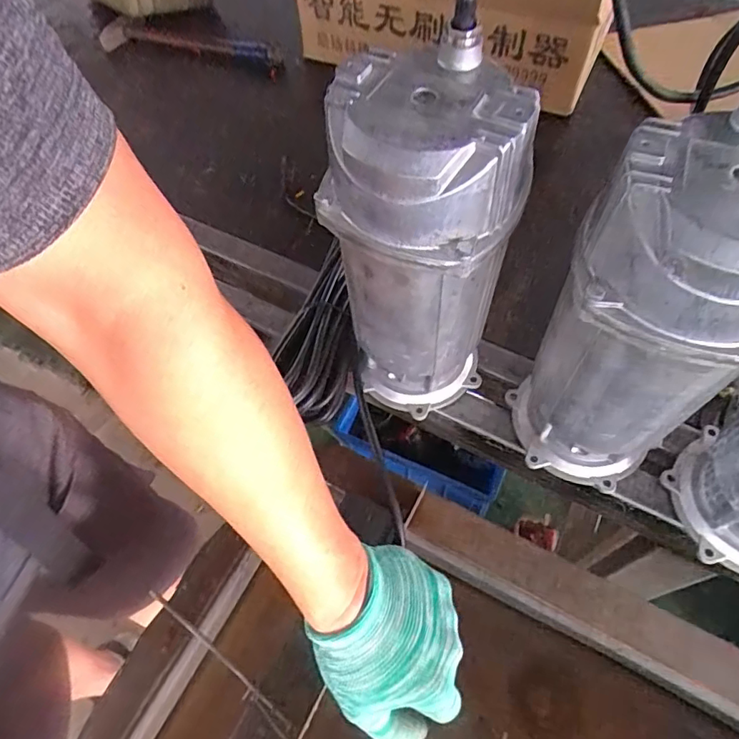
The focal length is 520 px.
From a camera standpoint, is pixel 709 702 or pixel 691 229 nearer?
pixel 691 229

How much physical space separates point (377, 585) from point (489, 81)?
0.332 meters

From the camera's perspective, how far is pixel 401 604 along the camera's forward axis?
363 mm

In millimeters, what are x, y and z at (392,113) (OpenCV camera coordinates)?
(13, -143, 293)

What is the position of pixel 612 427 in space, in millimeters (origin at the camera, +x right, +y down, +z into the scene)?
(177, 42, 381)

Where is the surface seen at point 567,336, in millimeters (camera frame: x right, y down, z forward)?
(140, -23, 369)

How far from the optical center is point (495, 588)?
474 mm

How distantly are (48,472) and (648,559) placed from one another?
23.03 inches

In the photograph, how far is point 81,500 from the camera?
0.493 meters

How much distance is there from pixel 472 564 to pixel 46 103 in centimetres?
42.4

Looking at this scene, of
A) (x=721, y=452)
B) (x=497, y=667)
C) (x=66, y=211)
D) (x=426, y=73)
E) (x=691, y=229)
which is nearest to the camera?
(x=66, y=211)

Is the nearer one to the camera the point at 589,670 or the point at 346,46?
the point at 589,670

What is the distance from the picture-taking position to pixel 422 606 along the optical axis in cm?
36.8

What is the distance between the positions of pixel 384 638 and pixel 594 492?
0.258 metres

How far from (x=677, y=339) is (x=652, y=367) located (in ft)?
0.123

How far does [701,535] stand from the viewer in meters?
0.444

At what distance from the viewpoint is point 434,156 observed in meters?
0.279

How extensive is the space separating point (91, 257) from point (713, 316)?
29.1 centimetres

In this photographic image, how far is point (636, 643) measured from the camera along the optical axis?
0.412m

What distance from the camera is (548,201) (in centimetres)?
68.7

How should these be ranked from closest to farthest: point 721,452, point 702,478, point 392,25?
point 721,452, point 702,478, point 392,25

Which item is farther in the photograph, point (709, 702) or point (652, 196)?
point (709, 702)

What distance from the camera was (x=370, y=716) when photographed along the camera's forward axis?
348 mm
